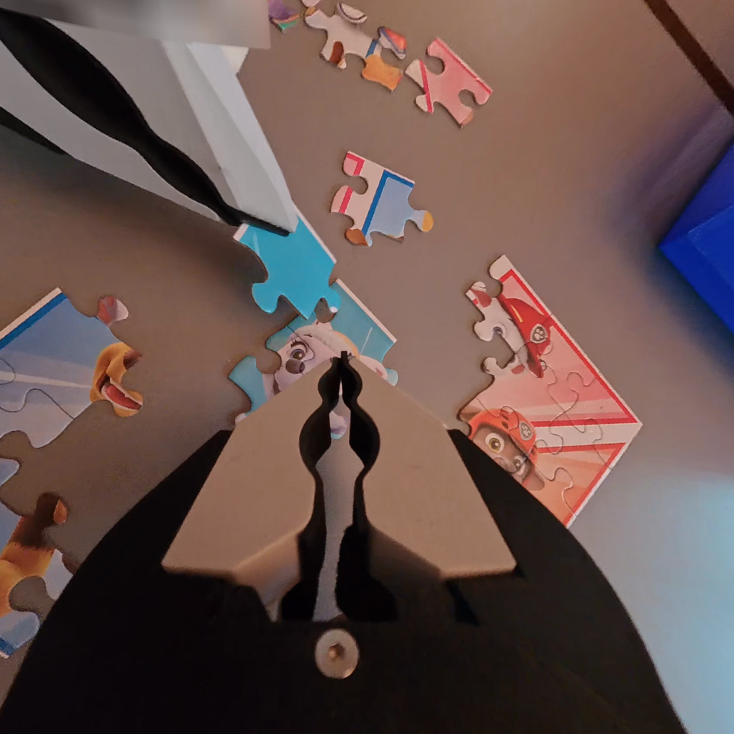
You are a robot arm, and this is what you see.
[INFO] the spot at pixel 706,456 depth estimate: 22.0 cm
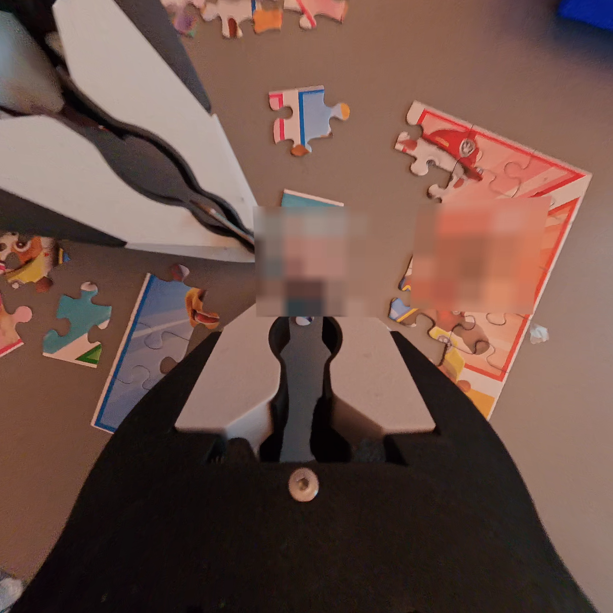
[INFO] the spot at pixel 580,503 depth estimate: 14.7 cm
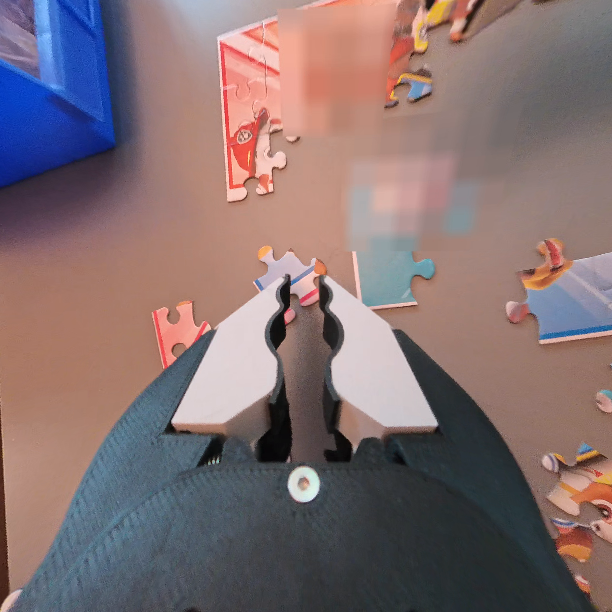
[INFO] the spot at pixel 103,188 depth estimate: 19.7 cm
